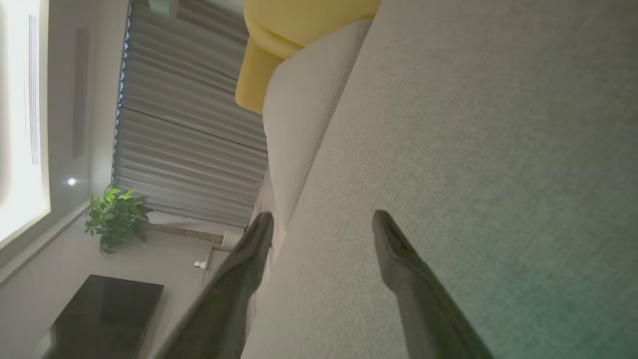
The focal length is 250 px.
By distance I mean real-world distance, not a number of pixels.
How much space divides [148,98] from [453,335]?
406.9 cm

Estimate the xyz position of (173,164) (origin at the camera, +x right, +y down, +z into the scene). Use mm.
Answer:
(-2150, -516, 3588)

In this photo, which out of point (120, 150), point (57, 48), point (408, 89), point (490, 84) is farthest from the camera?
point (120, 150)

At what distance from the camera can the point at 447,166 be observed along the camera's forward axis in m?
0.143

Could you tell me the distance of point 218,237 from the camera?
11.498 ft

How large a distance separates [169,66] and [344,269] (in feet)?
12.613

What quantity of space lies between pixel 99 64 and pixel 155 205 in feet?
6.479

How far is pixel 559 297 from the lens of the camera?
0.087 meters

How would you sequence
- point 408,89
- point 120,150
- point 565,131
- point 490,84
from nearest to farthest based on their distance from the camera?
point 565,131
point 490,84
point 408,89
point 120,150

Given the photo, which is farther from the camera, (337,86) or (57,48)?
(57,48)

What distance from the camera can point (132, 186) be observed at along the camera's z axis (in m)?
3.594

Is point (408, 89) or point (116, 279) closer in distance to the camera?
point (408, 89)

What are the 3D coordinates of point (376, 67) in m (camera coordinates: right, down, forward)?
(0.061, -0.141, 0.260)

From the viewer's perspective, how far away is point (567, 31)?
10.2 cm

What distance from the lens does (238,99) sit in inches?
103.51

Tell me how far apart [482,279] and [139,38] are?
13.333 ft

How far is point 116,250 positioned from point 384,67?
3.719 meters

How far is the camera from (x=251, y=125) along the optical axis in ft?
11.728

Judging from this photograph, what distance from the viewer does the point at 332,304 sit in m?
0.215

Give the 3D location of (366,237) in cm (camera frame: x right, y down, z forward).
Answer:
(3.7, 3.0, 19.6)

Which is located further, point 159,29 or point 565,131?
point 159,29

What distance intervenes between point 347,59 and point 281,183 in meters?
0.343

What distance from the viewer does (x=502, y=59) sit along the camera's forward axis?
12.7cm
